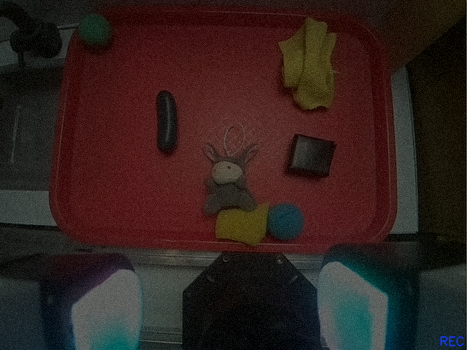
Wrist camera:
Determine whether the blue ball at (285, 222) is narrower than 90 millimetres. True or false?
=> True
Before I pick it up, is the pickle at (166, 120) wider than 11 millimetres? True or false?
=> True
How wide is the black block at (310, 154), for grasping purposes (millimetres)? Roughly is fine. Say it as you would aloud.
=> Fifty-one millimetres
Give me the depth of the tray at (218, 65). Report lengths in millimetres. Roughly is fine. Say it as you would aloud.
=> Three hundred nine millimetres
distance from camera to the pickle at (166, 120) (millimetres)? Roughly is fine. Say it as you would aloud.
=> Two hundred eighty-three millimetres
